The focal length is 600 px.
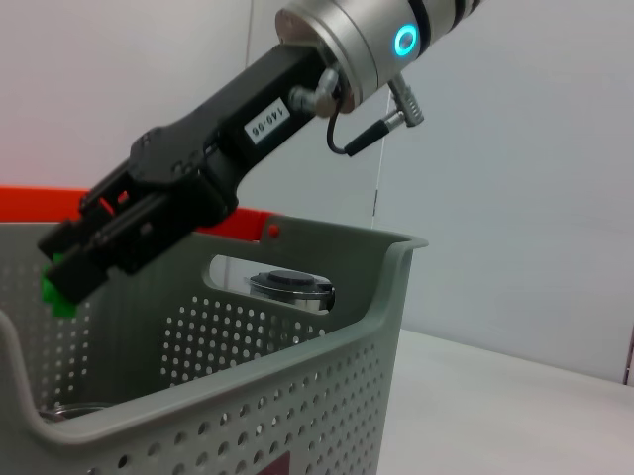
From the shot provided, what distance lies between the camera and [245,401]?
20.5 cm

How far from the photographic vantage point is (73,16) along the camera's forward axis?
43.6 cm

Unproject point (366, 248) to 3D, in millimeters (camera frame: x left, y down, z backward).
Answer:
(-35, 5, -384)

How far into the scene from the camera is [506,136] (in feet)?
2.85

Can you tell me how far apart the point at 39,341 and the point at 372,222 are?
0.64 metres

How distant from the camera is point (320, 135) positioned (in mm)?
1000

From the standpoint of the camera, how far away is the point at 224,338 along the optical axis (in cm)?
44.6

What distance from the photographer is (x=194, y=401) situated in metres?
0.17

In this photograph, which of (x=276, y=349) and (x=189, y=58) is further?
(x=189, y=58)

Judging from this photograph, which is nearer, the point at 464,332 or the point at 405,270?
the point at 405,270

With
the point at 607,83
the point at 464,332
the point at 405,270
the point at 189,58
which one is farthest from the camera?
the point at 464,332

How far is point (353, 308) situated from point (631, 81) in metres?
0.61

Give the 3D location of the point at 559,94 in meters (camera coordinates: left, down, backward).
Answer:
(-0.340, -0.202, -0.833)

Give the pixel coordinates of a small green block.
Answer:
[57, 294]

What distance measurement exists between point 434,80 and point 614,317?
0.42 m

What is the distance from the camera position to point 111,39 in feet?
1.53

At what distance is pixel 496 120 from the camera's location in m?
0.88

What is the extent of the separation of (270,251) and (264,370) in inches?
9.17
